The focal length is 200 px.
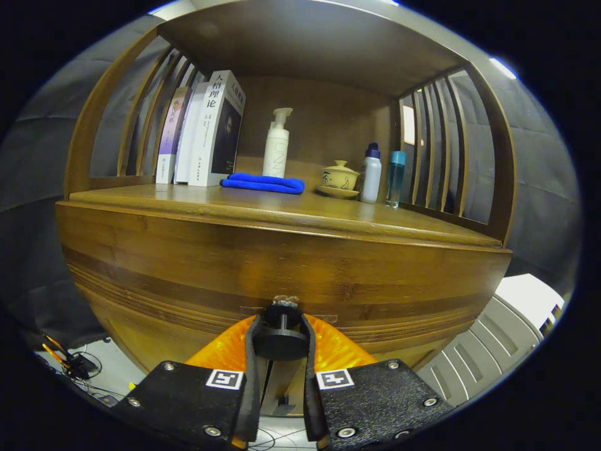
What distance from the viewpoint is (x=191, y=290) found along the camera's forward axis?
0.146 meters

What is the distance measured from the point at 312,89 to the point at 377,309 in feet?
1.768

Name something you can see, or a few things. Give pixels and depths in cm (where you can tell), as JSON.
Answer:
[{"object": "white pump bottle", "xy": [277, 145], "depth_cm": 35.0}, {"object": "small dark round knob", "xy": [280, 335], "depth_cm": 10.8}, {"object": "countertop", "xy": [275, 210]}, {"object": "folded blue cloth", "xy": [263, 182], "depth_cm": 32.6}, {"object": "saucer", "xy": [337, 193], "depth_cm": 36.9}, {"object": "blue bottle", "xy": [394, 178], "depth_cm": 39.9}]

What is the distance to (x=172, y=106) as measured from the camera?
0.261m

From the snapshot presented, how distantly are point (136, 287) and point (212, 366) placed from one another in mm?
138

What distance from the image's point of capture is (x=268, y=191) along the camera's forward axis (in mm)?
303

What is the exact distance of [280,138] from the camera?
0.348m

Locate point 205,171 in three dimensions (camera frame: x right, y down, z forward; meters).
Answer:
(-0.149, -0.102, 0.294)

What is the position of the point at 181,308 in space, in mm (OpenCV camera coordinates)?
(-107, 87, 149)

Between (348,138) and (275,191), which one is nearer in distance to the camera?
(275,191)

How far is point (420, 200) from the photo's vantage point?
371 millimetres

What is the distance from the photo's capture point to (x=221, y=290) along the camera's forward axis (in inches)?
5.75

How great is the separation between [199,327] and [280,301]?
88 millimetres

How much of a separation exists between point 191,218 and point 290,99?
0.452 meters

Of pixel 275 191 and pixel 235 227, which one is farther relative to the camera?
pixel 275 191

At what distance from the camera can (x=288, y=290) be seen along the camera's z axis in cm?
14.7

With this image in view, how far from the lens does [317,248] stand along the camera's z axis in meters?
0.142

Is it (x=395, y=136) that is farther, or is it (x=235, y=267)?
(x=395, y=136)
